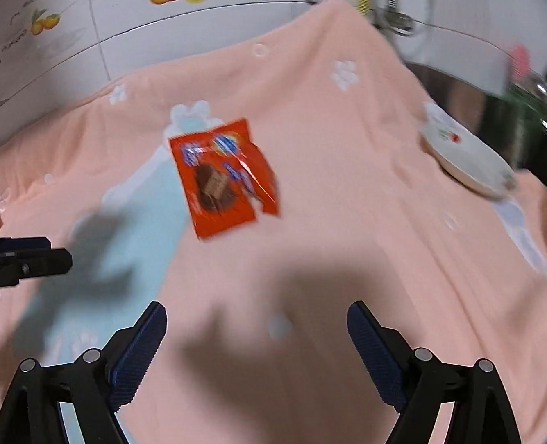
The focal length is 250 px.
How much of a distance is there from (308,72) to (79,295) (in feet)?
1.33

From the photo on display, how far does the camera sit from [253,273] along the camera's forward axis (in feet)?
0.66

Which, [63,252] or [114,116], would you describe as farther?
[114,116]

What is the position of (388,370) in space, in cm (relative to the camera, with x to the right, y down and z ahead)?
(4.0, 4.9, 6.8)

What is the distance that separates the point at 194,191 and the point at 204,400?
176mm

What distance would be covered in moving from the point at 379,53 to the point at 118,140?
431 millimetres

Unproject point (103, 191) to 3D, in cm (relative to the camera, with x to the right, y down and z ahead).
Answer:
(-25.3, -5.0, 31.3)

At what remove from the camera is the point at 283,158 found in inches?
12.38

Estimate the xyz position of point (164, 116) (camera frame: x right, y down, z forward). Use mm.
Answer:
(-169, -171, 350)

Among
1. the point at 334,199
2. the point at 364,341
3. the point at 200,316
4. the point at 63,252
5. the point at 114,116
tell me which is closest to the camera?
the point at 364,341

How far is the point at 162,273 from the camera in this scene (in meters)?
0.21

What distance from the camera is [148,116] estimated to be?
0.34m

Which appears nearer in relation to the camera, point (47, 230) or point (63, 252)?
point (63, 252)

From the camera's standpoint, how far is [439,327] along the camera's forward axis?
0.15 metres

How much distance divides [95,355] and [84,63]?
1.477ft

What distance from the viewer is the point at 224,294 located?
189 millimetres

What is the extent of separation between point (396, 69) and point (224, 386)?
443mm

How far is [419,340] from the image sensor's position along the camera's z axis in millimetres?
144

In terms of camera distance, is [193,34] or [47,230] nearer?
[47,230]

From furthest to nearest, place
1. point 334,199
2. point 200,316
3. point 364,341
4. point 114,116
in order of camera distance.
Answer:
point 114,116, point 334,199, point 200,316, point 364,341

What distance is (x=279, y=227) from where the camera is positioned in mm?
234

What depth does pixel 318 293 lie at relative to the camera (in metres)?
0.18

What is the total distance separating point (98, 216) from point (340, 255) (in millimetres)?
294
